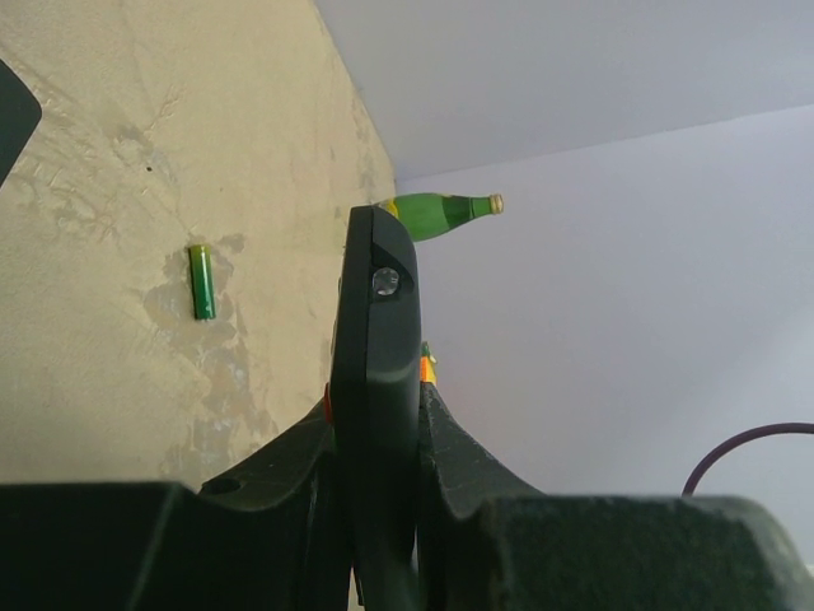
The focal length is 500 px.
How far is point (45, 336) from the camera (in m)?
0.19
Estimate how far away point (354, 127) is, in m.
0.69
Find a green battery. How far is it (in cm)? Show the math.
Pixel: (199, 251)
Opposite edges: (198, 244), (205, 319)
Apparent size = sqrt((205 - 198)^2 + (319 - 244)^2) = 75 px
Real size ≈ 4.3 cm
Distance = focal length * real size / apparent size = 500 * 4.3 / 75 = 28.7 cm
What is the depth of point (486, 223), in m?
0.93
